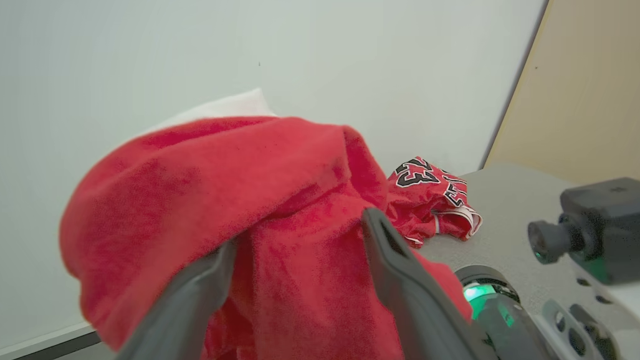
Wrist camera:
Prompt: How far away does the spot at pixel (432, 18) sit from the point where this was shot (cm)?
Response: Roughly 92.2 centimetres.

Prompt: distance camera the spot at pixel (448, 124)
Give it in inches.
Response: It's roughly 49.9 inches from the lens.

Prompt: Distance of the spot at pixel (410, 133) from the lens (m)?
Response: The spot at pixel (410, 133) sits about 1.095 metres away.

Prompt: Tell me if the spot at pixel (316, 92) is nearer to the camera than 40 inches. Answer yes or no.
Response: Yes.

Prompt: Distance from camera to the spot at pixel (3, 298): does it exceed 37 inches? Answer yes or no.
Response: No.

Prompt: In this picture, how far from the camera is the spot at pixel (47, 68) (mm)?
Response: Its depth is about 367 millimetres.

